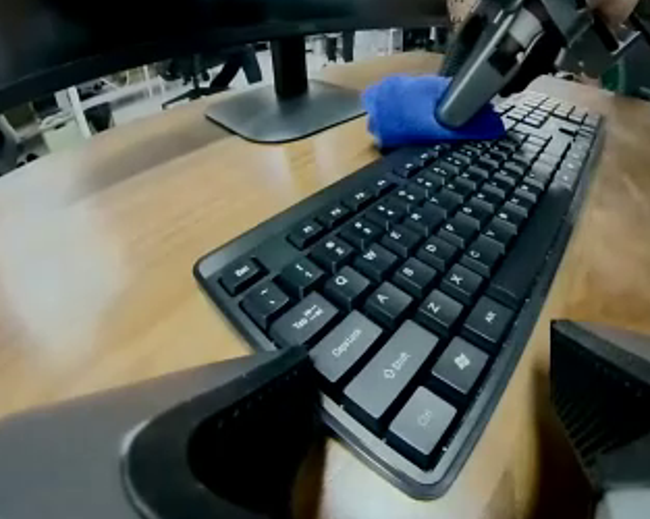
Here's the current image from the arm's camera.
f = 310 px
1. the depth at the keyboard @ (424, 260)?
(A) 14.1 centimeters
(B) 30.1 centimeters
A
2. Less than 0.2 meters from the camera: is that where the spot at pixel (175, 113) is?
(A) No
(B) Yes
A
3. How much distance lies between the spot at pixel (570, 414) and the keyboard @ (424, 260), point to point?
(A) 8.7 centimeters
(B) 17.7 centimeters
A
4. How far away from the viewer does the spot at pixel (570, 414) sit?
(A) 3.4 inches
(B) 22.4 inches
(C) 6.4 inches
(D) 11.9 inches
A
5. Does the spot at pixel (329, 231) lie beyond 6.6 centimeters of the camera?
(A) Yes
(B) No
A
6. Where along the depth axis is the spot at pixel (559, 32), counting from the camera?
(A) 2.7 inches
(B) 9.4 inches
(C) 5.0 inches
C
